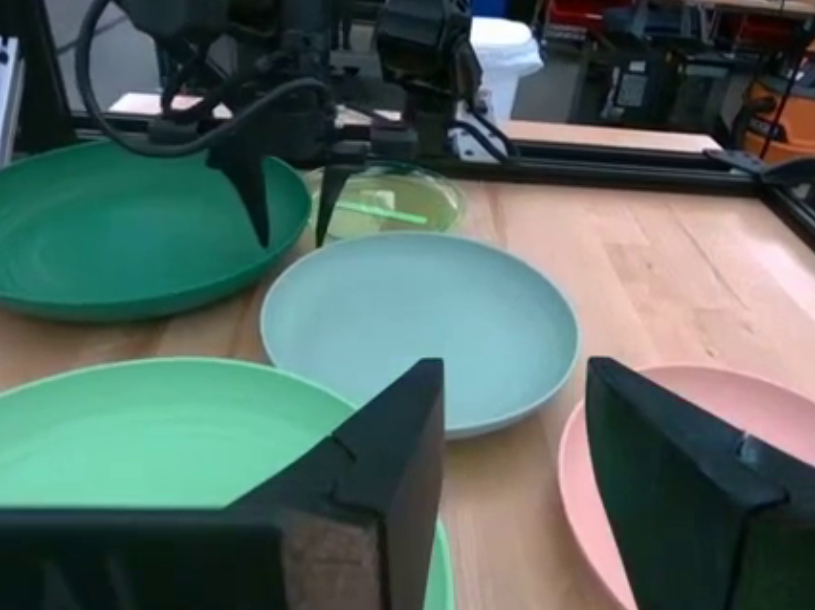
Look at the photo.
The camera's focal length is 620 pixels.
<question>To find the pink plate at (x=748, y=402) in a copy of this photo flipped top-to-bottom, should you look on the right or left?</question>
<answer>Right.</answer>
<question>Tapping the pink plate at (x=748, y=402) on its right edge sends it which way, toward the centre or away from the centre of the image?</question>
<answer>Toward the centre.</answer>
